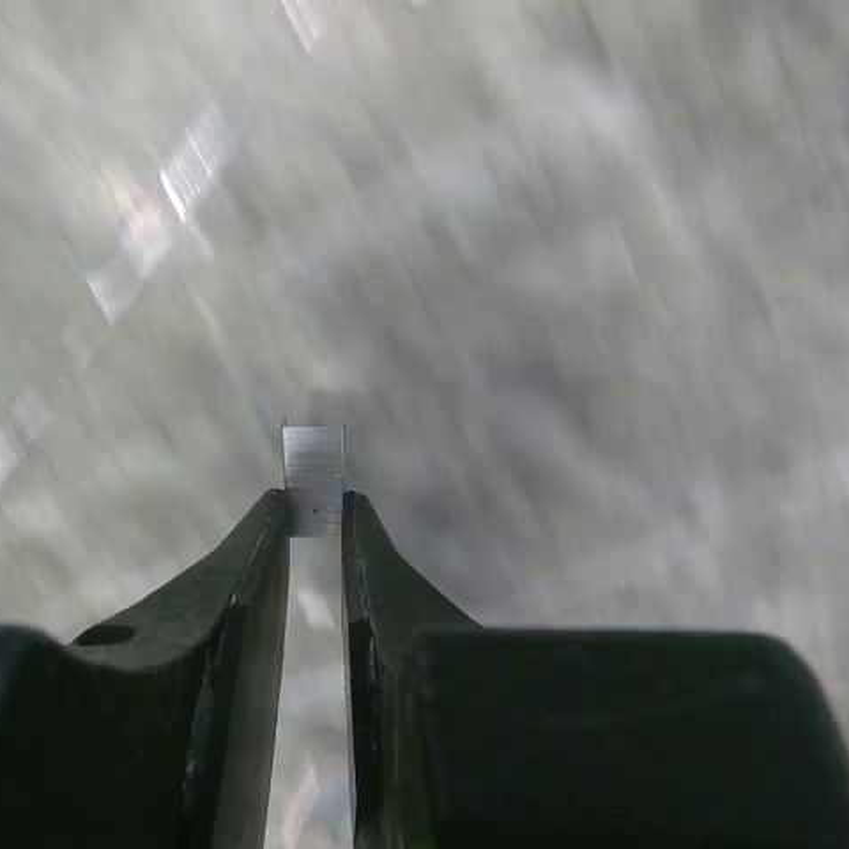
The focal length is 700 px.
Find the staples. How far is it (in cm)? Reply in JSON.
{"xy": [313, 464], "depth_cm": 14.6}
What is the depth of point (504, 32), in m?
0.126
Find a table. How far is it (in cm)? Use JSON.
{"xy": [558, 266], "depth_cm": 14.3}
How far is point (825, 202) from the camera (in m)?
0.137
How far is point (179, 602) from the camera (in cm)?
8.7
